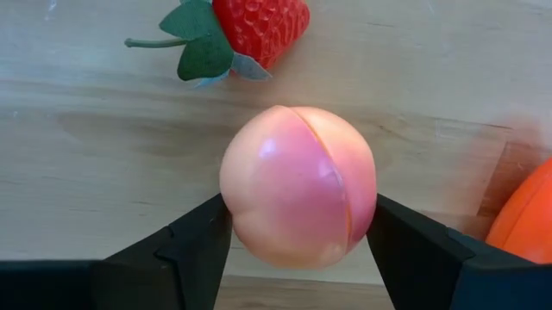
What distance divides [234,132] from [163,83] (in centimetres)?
3.1

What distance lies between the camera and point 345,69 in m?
0.105

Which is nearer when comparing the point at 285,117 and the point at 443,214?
the point at 285,117

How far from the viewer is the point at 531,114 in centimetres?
11.6

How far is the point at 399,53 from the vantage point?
105mm

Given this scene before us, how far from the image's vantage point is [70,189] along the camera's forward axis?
11.3 centimetres

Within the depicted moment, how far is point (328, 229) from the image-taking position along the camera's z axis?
81 millimetres

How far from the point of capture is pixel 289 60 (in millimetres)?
103

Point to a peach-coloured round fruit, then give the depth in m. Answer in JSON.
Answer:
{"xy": [297, 194], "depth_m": 0.080}

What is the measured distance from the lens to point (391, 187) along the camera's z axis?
122 mm

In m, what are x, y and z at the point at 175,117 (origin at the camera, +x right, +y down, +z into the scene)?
(-0.039, -0.015, 0.106)

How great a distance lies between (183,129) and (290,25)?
56 mm

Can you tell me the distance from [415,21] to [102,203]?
14.3 centimetres

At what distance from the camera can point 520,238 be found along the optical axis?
0.362 ft

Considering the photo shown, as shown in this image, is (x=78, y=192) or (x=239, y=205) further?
(x=78, y=192)

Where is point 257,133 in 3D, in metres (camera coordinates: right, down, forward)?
(-0.006, -0.007, 0.085)

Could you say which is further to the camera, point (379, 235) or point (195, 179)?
point (195, 179)

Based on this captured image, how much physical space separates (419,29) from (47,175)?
6.08 inches

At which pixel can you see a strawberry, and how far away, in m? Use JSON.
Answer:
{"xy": [258, 25], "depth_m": 0.073}
